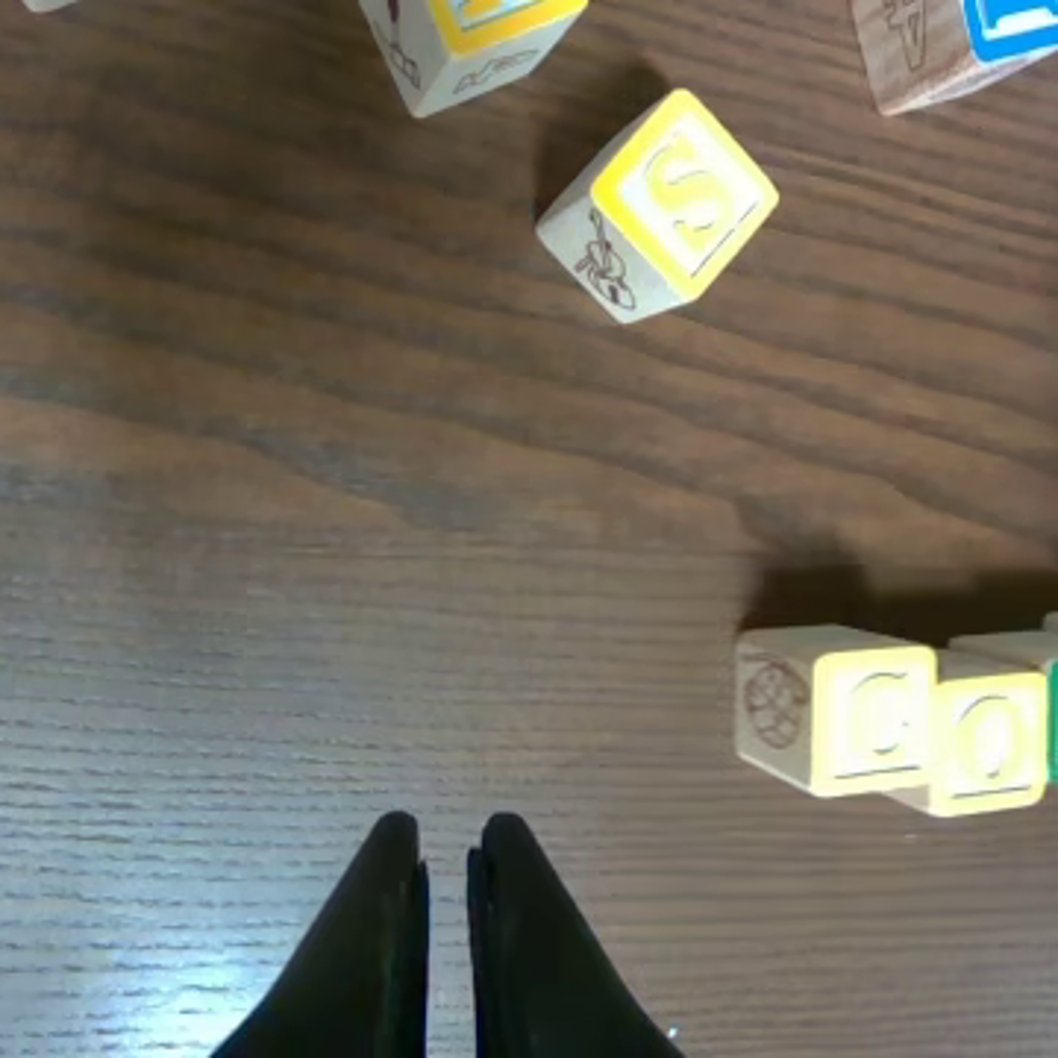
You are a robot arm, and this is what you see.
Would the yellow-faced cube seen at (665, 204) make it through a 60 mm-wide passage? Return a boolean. True
